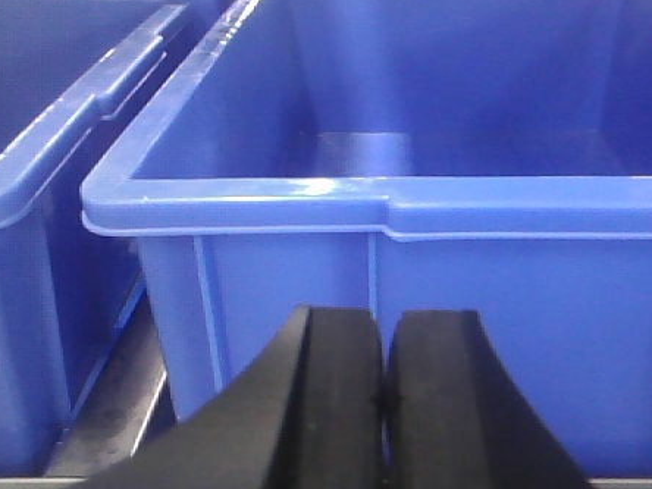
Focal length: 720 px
**Question:** Depth of the spot at pixel 585,463 from the viewer? Report lengths in inches. Round it.
**Answer:** 14

**Question:** Could you estimate how far the spot at pixel 3,125 is from the camera? Report lengths in inches. Round it.
**Answer:** 25

**Question:** Report the depth value at the spot at pixel 378,6. Report lengths in inches. Round it.
**Answer:** 26

**Question:** Tell me if the spot at pixel 248,488 is farther away than the spot at pixel 15,69. Answer yes or no.
**Answer:** no

